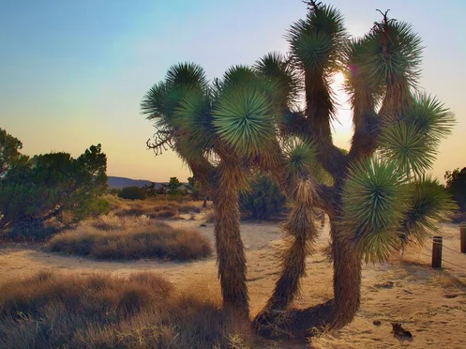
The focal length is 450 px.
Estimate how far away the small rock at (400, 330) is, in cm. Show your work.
Opposite edges: (392, 330), (412, 334)
Physical span ≈ 32.6 cm
Span in the image = √((412 − 392)² + (334 − 330)²) = 20 px
Distance = focal length × physical span ÷ span in the image = 450 × 32.6 ÷ 20 = 733.5 cm
